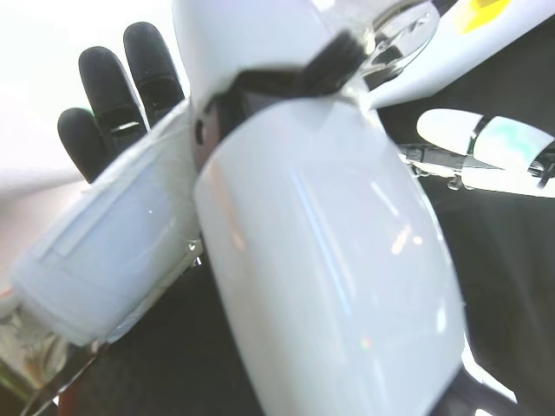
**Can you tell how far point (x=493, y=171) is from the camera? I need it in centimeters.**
21.8

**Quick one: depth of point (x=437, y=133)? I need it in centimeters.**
21.8

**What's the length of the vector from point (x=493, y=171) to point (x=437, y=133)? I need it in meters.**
0.057

